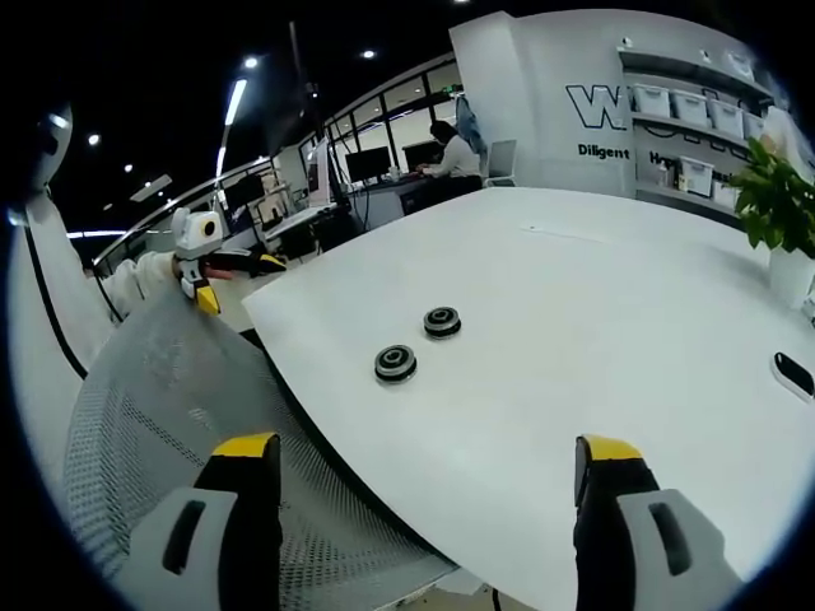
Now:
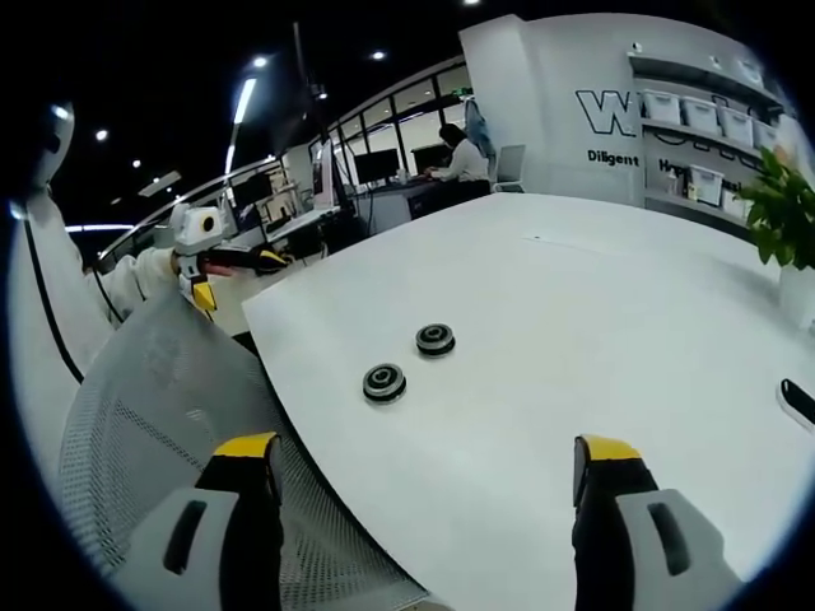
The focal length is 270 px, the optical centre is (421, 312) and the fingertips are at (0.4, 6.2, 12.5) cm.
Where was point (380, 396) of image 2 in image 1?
[391, 376]
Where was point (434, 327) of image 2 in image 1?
[441, 310]
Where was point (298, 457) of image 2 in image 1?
[308, 446]
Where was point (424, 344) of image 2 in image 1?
[431, 326]
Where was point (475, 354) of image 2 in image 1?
[480, 336]
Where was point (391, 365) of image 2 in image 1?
[402, 347]
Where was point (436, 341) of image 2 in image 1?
[442, 323]
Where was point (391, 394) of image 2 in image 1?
[403, 374]
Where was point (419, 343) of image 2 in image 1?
[427, 325]
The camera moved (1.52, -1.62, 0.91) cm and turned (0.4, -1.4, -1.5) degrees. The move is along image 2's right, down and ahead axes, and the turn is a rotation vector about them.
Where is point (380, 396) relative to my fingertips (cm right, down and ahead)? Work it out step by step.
Match in image 1: (391, 376)
Lens distortion: too large to triangulate
Depth by eye ≈ 24.7 cm
Right of the camera ≈ -4.0 cm
Down from the camera ≈ 8.1 cm
From the fingertips = (right, down, depth) - fingertips = (-4.0, 8.1, 24.7) - (0.4, 6.2, 12.5) = (-4.4, 1.9, 12.2) cm
Would the fingertips close on that exact spot? no
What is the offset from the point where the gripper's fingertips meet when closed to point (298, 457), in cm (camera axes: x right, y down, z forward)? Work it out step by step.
Match in image 1: (308, 446)
Lens distortion: too large to triangulate
Depth by eye ≈ 21.6 cm
Right of the camera ≈ -12.0 cm
Down from the camera ≈ 14.2 cm
From the fingertips = (right, down, depth) - fingertips = (-12.0, 14.2, 21.6) - (0.4, 6.2, 12.5) = (-12.4, 8.0, 9.1) cm
Would the fingertips close on that exact spot? no
